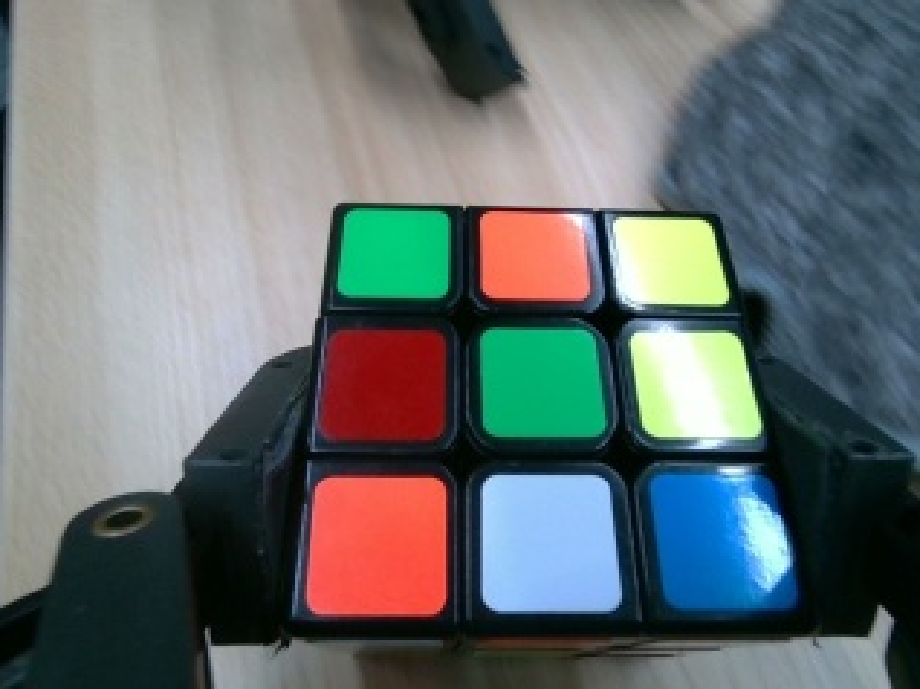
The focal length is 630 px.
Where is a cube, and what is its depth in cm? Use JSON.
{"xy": [539, 415], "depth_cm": 8.1}
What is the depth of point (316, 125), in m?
0.173
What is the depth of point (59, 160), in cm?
16.4
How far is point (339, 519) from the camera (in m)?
0.073
